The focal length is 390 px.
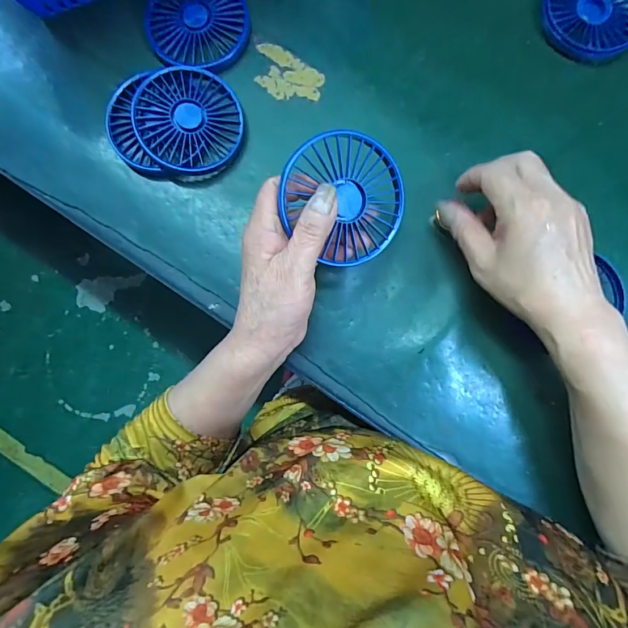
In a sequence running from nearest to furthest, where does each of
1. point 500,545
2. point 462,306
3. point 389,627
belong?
point 389,627 → point 500,545 → point 462,306

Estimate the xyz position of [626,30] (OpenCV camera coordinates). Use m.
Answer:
(0.264, -0.239, 0.332)

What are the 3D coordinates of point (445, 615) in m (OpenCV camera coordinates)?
(0.056, 0.128, 0.166)

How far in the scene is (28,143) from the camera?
1.142ft

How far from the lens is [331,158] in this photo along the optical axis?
26.1 centimetres

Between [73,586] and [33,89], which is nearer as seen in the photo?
[73,586]

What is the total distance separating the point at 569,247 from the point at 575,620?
0.648 feet

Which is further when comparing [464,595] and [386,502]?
[386,502]

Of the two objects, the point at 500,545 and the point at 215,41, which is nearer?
the point at 500,545

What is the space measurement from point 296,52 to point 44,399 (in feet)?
3.436

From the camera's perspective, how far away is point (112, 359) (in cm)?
104.1

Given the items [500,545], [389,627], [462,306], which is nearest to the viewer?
[389,627]

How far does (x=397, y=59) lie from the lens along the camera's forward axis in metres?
0.344

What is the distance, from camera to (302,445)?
0.879ft

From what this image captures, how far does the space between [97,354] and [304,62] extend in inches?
37.32

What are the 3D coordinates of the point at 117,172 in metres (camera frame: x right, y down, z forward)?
(-0.171, -0.123, 0.342)

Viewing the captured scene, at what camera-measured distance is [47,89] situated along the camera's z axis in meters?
0.355

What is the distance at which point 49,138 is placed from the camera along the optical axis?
1.144ft

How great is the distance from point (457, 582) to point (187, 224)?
0.308 m

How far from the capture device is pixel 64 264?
1.067 metres

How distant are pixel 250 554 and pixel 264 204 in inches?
7.89

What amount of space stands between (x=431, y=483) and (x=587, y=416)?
0.112 metres

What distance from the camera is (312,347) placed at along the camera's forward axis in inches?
12.95
